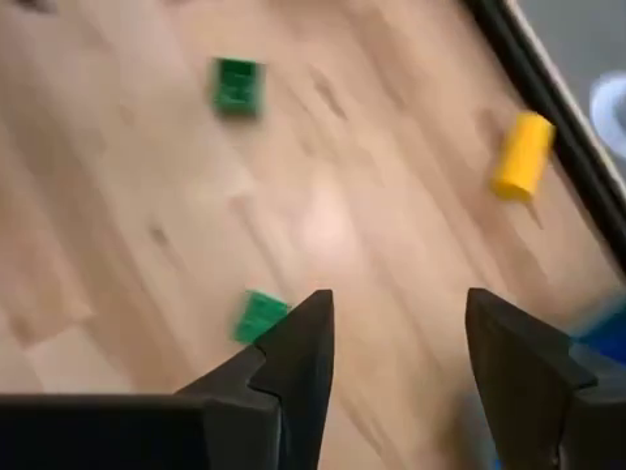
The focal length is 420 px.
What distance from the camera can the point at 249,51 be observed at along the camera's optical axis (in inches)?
12.78

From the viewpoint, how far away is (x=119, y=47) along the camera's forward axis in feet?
1.04

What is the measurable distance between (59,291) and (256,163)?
15.2cm

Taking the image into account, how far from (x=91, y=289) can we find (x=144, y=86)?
145 millimetres

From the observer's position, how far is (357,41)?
0.33 metres

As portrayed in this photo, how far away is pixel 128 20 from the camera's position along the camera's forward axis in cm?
32.2

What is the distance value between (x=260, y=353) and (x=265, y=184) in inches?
9.56

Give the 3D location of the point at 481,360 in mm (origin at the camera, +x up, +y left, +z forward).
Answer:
(-27, -37, 88)

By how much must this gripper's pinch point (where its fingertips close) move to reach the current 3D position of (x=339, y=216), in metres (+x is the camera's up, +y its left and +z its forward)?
(0.033, 0.002, 0.201)

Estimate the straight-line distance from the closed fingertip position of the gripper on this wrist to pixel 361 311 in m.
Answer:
0.19

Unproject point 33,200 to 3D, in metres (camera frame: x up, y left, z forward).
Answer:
(0.023, 0.182, 0.296)

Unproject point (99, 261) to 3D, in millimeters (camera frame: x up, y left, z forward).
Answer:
(-18, 139, 292)

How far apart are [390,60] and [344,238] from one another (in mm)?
149

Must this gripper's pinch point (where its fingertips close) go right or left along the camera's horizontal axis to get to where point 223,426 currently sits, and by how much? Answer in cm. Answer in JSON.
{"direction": "left", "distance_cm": 3.2}

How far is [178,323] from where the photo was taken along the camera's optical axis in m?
0.29

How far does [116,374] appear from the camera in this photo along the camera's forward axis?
0.922 feet

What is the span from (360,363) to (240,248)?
0.12 m

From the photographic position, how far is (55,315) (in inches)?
11.22

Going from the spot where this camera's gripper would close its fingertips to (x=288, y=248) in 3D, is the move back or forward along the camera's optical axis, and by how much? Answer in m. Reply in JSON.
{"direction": "forward", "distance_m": 0.195}

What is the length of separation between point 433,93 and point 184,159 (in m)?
0.20

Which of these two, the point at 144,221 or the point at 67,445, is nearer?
the point at 67,445

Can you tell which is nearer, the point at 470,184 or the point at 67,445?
the point at 67,445

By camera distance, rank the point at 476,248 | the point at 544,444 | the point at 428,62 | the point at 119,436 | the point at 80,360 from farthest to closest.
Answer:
the point at 428,62, the point at 476,248, the point at 80,360, the point at 544,444, the point at 119,436

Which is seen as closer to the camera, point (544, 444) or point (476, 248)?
point (544, 444)

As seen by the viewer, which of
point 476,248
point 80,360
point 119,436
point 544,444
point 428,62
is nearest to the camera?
point 119,436

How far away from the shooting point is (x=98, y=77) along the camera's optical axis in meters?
0.31

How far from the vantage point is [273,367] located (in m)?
0.07
